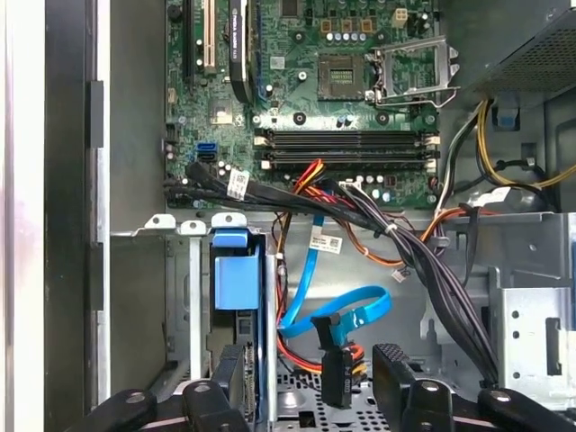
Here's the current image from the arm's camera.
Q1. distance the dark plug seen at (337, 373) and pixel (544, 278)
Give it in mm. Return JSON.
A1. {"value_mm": 127}

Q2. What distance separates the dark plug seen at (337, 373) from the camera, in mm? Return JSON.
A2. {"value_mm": 156}

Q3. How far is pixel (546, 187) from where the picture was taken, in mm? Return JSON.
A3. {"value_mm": 319}

